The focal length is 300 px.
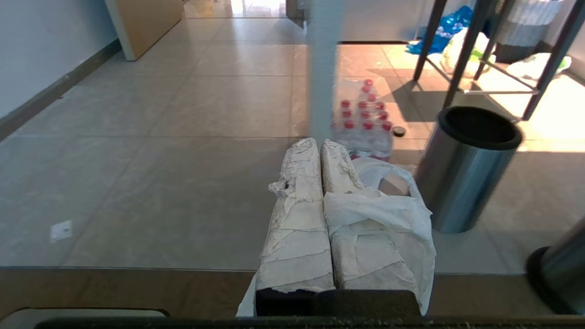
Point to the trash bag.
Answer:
(384,210)

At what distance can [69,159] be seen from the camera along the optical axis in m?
1.170

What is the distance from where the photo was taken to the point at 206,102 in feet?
4.965

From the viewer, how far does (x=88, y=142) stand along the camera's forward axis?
49.55 inches

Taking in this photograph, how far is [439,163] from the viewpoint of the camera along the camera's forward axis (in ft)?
2.633

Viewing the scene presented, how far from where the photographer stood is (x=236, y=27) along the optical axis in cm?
247.5

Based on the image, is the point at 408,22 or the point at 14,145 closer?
the point at 14,145

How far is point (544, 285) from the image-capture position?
749 mm

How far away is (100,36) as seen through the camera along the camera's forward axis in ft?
6.225

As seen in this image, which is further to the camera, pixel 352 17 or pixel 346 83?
pixel 352 17

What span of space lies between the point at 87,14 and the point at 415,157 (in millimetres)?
2009

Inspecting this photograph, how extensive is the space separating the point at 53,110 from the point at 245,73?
986 mm

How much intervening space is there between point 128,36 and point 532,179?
2.191 meters

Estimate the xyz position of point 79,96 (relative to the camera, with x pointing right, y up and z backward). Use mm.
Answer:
(-1126, 362, -1574)

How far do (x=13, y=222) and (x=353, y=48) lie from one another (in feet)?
6.507

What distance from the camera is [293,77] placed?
1726 mm

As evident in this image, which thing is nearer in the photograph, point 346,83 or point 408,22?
point 346,83

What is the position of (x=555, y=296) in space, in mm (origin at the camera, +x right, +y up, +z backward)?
(642, -323, -723)
